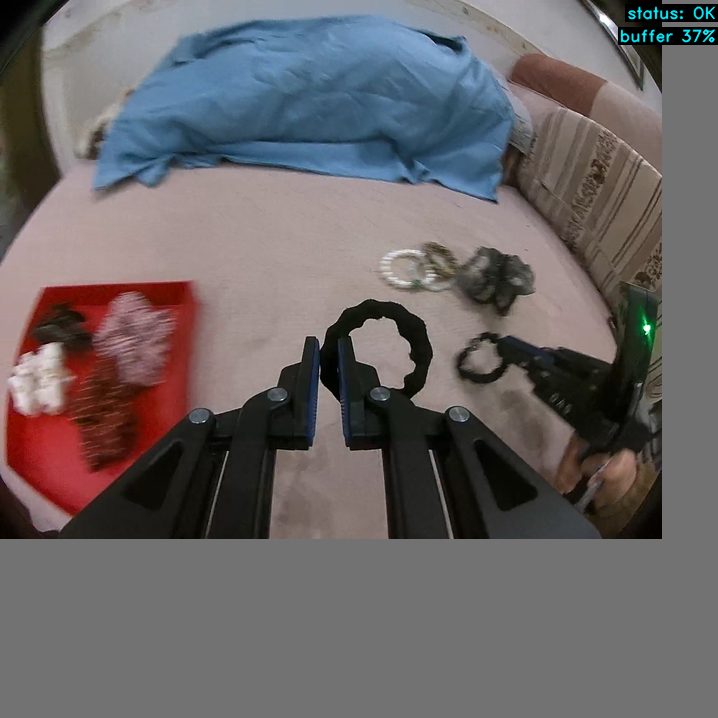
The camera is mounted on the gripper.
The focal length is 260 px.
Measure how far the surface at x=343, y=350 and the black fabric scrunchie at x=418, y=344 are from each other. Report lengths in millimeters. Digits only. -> 48
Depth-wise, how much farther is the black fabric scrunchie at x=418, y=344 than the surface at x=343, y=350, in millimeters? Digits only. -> 22
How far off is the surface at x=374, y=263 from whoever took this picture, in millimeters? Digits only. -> 300
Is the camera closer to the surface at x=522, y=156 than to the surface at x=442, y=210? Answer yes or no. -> No
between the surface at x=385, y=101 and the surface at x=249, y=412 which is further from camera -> surface at x=385, y=101
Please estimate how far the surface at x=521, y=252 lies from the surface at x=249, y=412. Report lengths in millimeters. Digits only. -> 485
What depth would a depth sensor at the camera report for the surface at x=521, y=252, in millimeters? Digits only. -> 364
